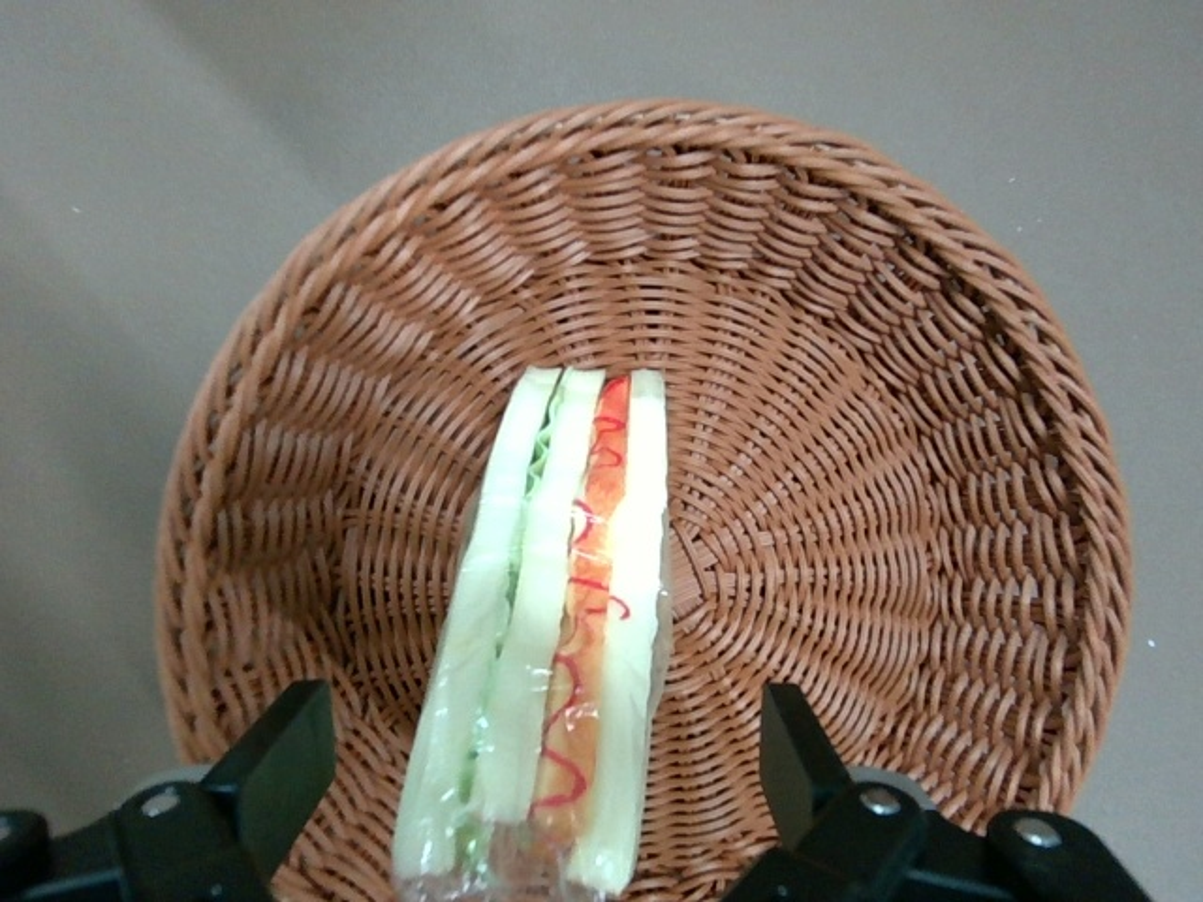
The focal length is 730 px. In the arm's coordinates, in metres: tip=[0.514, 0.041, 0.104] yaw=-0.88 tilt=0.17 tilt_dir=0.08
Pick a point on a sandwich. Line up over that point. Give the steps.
Sandwich: pixel (557, 628)
Spot straight below the gripper: (552, 694)
Error right in the image ≈ 0.002 m
Error up in the image ≈ 0.013 m
Image right, in the arm's axes = (cos(yaw), sin(yaw)) = (cos(-0.88), sin(-0.88)) = (0.637, -0.771)
Image up, in the arm's axes = (-sin(yaw), cos(yaw)) = (0.771, 0.637)
Move = error right × image right + error up × image up = 0.002 × (0.637, -0.771) + 0.013 × (0.771, 0.637) = (0.011, 0.007) m
Goal = tip + move = (0.514, 0.041) + (0.011, 0.007) = (0.525, 0.048) m
Distance to move = √(0.011² + 0.007²) = 0.013 m
Lined up before the move (within 0.02 m)? 0.013 < 0.02, so yes
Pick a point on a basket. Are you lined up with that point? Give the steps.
Basket: pixel (886, 393)
Spot straight below the gripper: (552, 694)
Error right in the image ≈ 0.124 m
Error up in the image ≈ 0.073 m
Image right, in the arm's axes = (cos(yaw), sin(yaw)) = (cos(-0.88), sin(-0.88)) = (0.637, -0.771)
Image up, in the arm's axes = (-sin(yaw), cos(yaw)) = (0.771, 0.637)
Move = error right × image right + error up × image up = 0.124 × (0.637, -0.771) + 0.073 × (0.771, 0.637) = (0.135, -0.049) m
Goal = tip + move = (0.514, 0.041) + (0.135, -0.049) = (0.649, -0.008) m
Distance to move = √(0.135² + (-0.049)²) = 0.144 m
Lined up (within 0.02 m)? 0.144 ≥ 0.02, so no
